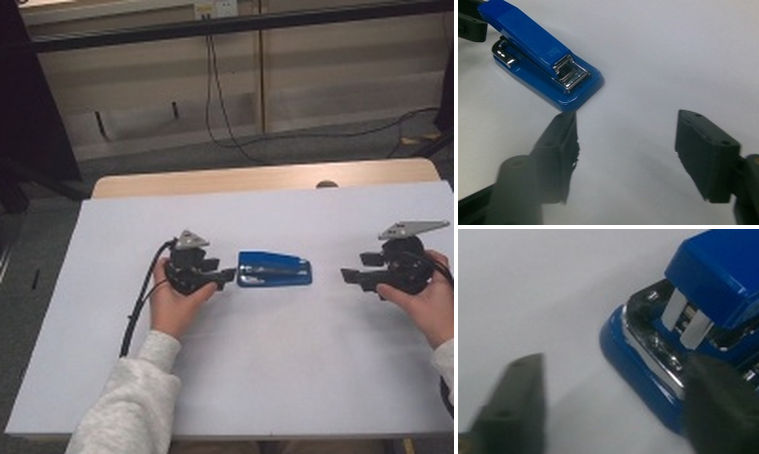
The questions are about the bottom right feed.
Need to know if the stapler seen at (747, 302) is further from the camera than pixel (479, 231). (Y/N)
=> N
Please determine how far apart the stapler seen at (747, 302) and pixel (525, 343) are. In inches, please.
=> 3.0 inches
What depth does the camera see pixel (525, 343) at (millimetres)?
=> 136 millimetres
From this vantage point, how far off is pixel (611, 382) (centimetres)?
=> 13.3 centimetres
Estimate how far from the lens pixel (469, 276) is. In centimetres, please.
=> 14.9 centimetres
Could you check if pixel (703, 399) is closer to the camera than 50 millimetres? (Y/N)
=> N
